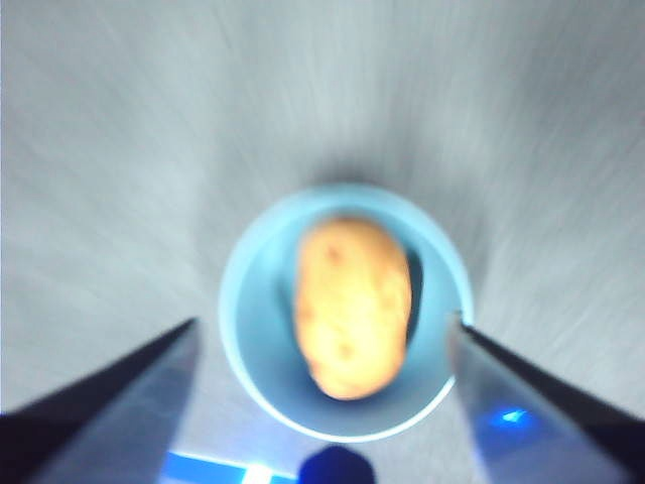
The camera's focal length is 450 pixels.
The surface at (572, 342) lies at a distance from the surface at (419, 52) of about 19.4 cm.
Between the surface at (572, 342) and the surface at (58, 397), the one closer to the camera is the surface at (58, 397).
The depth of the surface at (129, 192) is 28.6 cm.
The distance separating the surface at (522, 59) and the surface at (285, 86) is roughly 13.8 cm.
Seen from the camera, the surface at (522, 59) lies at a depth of 26.2 cm.
